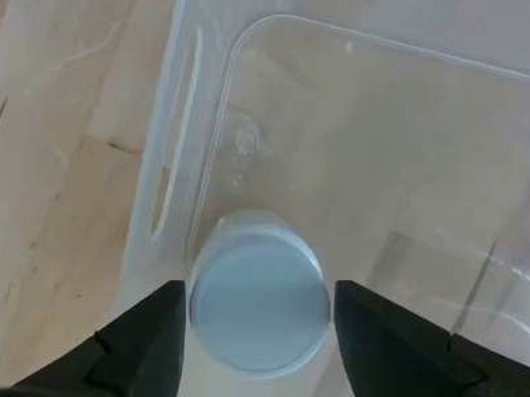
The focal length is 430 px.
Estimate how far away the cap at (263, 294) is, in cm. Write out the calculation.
Actual span ≈ 3.0 cm
Opposite edges: (189, 294), (328, 294)
Span in the image = 328 − 189 = 139 px
Depth = focal length × actual span ÷ span in the image = 430 × 3.0 ÷ 139 = 9.3 cm
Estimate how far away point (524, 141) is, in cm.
17.9
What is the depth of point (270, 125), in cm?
17.6
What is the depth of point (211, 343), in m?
0.093
